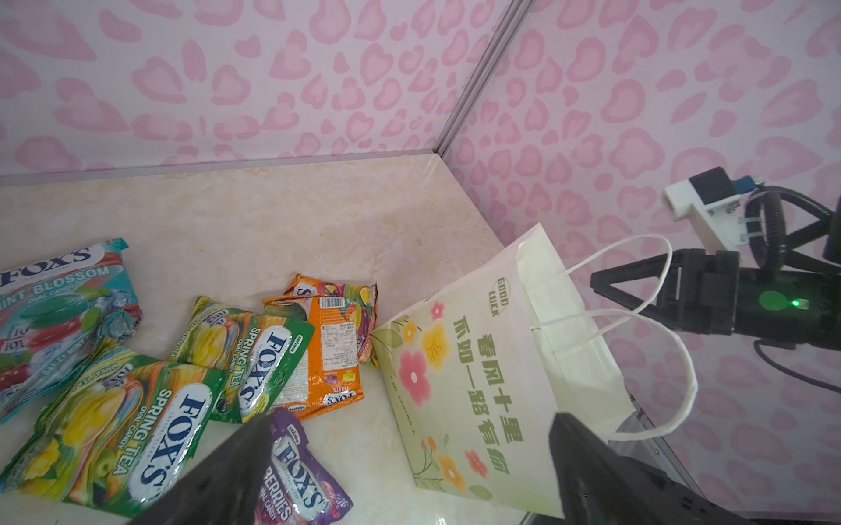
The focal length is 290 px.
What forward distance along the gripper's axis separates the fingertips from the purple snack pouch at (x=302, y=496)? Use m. About 0.121 metres
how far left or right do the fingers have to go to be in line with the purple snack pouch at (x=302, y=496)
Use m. Left 0.115 metres
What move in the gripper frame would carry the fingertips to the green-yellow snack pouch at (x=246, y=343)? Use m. Left 0.192 metres / down 0.153 metres / forward 0.217 metres
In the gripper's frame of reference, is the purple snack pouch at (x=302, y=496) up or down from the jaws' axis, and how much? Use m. Down 0.273 metres
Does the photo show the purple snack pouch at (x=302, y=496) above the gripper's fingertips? No
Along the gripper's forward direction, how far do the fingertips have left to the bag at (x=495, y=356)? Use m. About 0.144 metres
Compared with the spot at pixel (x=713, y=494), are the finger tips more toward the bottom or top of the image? Top
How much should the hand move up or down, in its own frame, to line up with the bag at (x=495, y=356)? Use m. Down 0.107 metres
